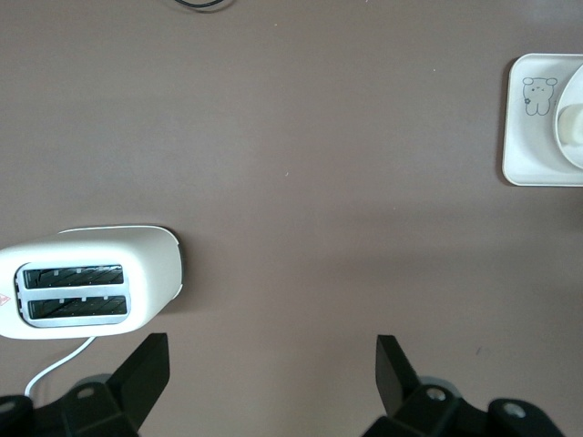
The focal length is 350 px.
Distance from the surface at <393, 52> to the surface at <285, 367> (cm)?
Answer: Approximately 58.2 cm
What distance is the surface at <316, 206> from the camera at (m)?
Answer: Approximately 0.612 m
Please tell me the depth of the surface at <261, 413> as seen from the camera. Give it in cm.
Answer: Approximately 65.1 cm
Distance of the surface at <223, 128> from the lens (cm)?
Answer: Approximately 59.3 cm
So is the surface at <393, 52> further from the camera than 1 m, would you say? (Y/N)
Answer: N
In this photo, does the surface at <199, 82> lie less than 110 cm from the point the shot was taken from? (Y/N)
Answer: Y
